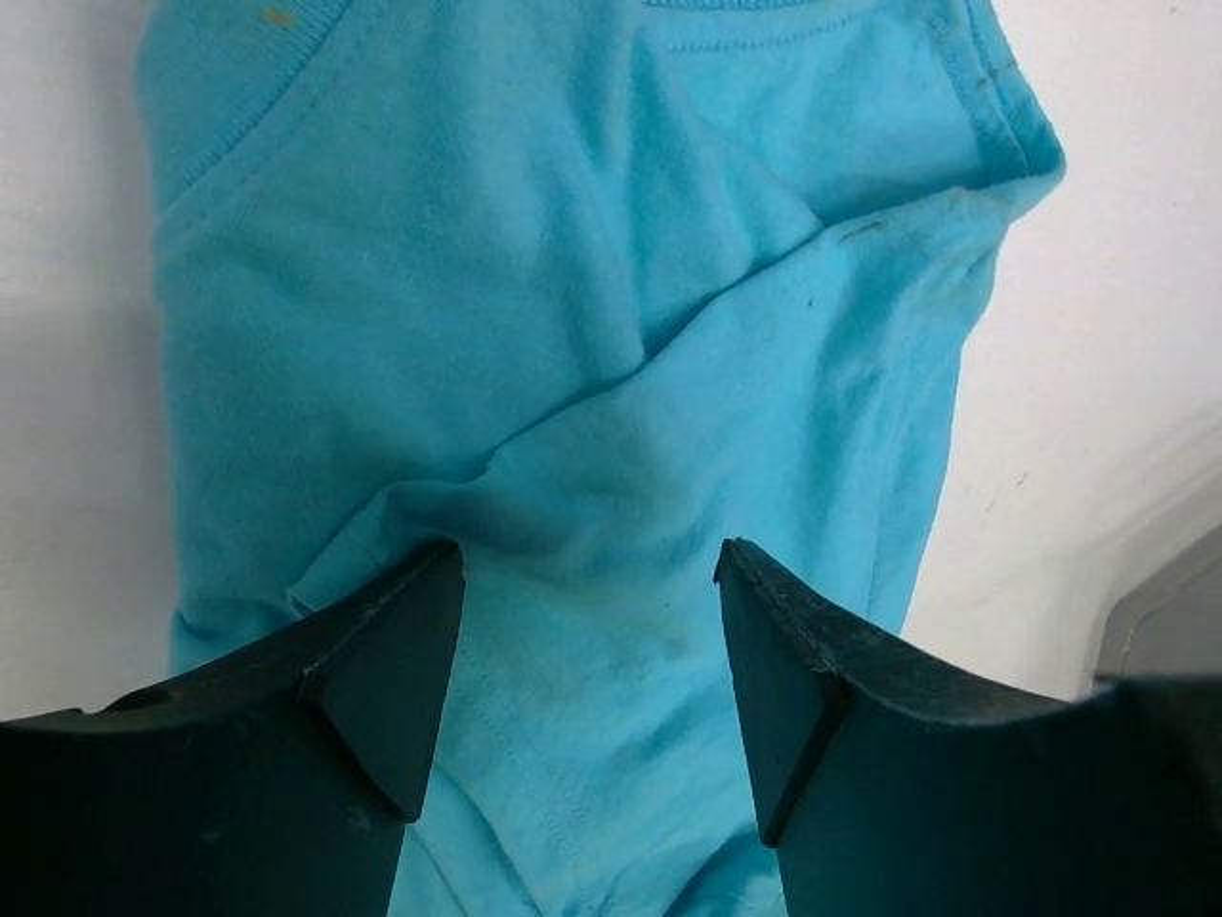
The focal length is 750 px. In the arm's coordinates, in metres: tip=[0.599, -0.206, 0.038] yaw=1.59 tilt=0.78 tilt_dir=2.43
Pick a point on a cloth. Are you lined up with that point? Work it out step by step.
Cloth: pixel (587, 291)
Spot straight below the gripper: (569, 538)
Gap right in the image: about 0.006 m
Gap up in the image: about 0.049 m
Image right, in the arm's axes = (cos(yaw), sin(yaw)) = (cos(1.59), sin(1.59)) = (-0.019, 1.000)
Image up, in the arm's axes = (-sin(yaw), cos(yaw)) = (-1.000, -0.019)
Move = gap right * image right + gap up * image up = 0.006 * (-0.019, 1.000) + 0.049 * (-1.000, -0.019) = (-0.049, 0.005) m
New position = tip + move = (0.599, -0.206) + (-0.049, 0.005) = (0.550, -0.201) m
Distance to move = sqrt((-0.049)^2 + 0.005^2) = 0.049 m
Lined up (within 0.02 m)? 0.049 >= 0.02, so no
